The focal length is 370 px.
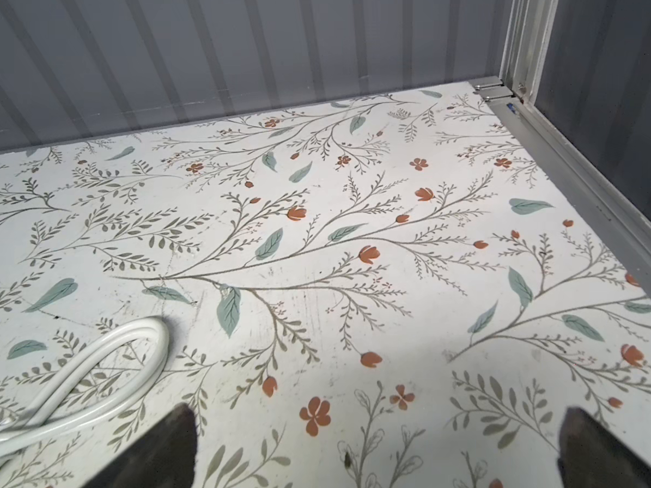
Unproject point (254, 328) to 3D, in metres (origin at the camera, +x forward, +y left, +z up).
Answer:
(0.241, 0.042, -0.048)

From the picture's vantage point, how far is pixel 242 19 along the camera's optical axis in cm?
39.8

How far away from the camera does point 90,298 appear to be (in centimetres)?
28.1

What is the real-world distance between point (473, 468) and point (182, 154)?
35.5 cm

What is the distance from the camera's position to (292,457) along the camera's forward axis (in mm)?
187

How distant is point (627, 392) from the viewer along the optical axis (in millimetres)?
173

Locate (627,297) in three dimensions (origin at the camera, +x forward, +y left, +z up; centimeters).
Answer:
(20.5, -18.6, -3.1)

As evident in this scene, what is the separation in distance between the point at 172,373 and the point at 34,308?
12.4 cm

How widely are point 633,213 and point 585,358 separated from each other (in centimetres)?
18.4

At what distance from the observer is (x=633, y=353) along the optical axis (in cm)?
18.4

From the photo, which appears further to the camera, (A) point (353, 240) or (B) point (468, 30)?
(B) point (468, 30)

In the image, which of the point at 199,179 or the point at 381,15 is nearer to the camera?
the point at 199,179

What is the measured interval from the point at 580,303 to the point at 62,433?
0.937 ft

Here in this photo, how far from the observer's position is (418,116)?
0.375 metres

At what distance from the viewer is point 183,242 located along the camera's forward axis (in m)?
0.303

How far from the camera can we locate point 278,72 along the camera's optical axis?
43.8cm

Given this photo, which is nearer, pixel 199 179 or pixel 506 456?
pixel 506 456
